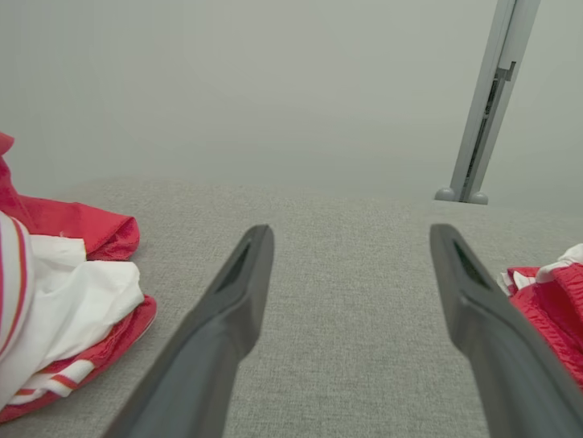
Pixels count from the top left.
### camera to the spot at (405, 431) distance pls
7.8 inches.

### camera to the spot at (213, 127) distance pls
31.6 inches.

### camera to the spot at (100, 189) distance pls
18.1 inches.

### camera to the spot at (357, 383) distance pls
8.8 inches.

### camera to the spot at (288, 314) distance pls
10.8 inches.

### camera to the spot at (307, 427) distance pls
8.0 inches.

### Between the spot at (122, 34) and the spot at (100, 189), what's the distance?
16.3 inches.

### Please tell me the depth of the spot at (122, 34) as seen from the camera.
29.0 inches.

